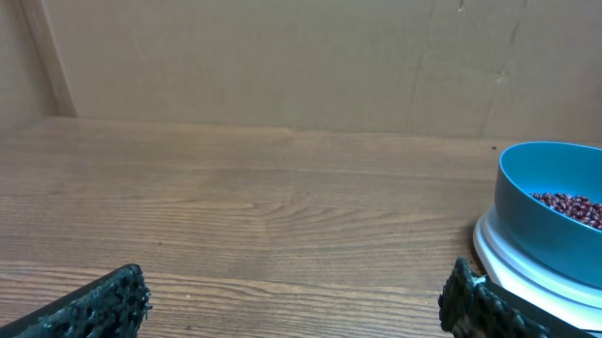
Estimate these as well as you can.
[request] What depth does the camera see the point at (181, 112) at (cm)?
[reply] 62.3 cm
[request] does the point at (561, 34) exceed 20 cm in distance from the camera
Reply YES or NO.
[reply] YES
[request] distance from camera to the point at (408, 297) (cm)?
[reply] 28.5 cm
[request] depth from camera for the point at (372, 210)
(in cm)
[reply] 39.8 cm
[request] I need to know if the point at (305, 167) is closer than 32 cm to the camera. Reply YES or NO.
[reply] NO
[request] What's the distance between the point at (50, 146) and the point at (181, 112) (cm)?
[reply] 22.2 cm
